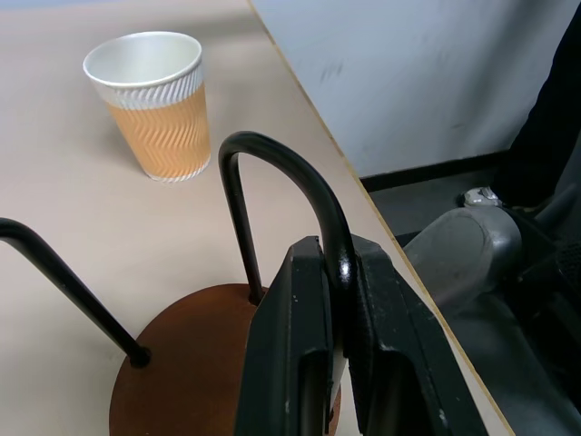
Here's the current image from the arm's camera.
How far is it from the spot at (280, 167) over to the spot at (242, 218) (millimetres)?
approximately 52 mm

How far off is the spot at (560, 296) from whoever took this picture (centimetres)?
approximately 28.0 cm

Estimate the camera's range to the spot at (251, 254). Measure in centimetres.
approximately 16.0 cm

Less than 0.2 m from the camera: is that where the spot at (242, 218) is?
yes

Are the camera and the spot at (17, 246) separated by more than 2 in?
yes

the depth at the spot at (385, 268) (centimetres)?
approximately 7.5 cm

